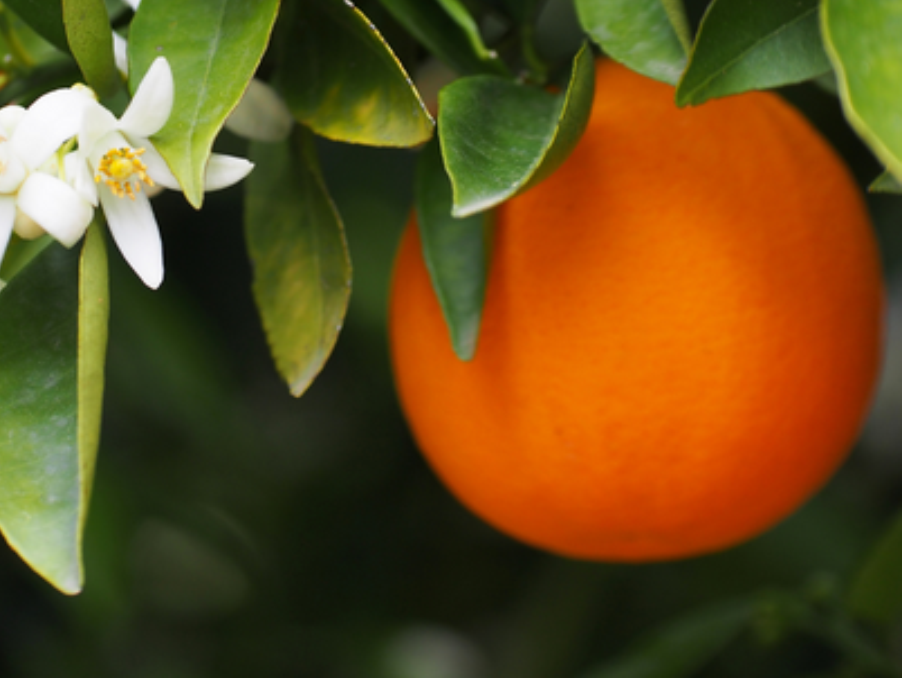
[request] Tell me the distance between the orange fruit at (656, 333) and the green leaf at (41, 405). Answer in millimetres. Digits only.
[reply] 97
[request] need distance the spot at (826, 185) to the spot at (817, 423)
Answer in millimetres. Digits only.
[reply] 40
[request] Looking at this photo, is the orange fruit at (656, 333) farther from the camera than the green leaf at (41, 405)?
[reply] Yes.
[request] what's the real distance the spot at (687, 216) to the spot at (864, 290)
Answer in millimetres. Digits only.
[reply] 41
